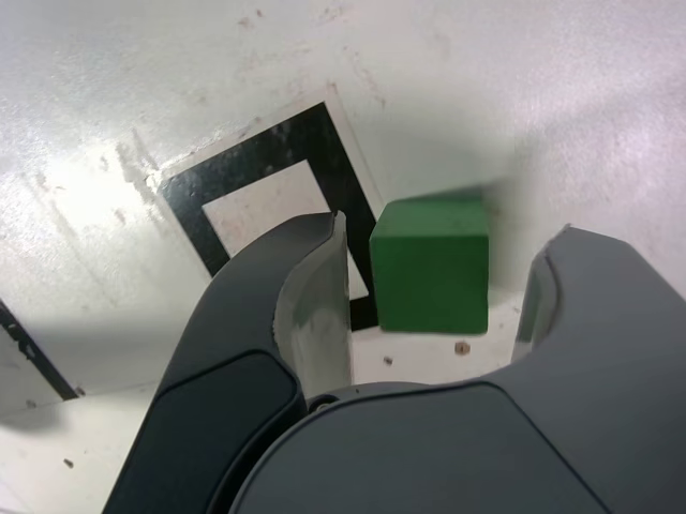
The extra depth of point [226, 205] over point [650, 129] is 59 mm.
Measured point to point, point [137, 213] and point [650, 129] are 227 mm apart.
Depth-wise, of point [197, 46] and point [112, 236], the nearer is point [197, 46].
